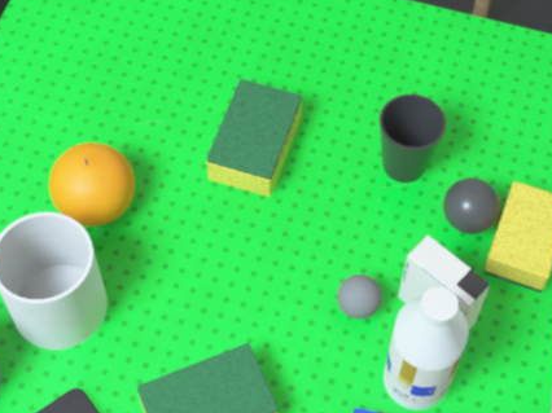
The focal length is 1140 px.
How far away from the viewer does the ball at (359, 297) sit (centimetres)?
about 106.9 centimeters
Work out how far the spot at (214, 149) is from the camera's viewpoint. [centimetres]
about 114.7 centimeters
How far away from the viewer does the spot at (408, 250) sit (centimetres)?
about 113.9 centimeters
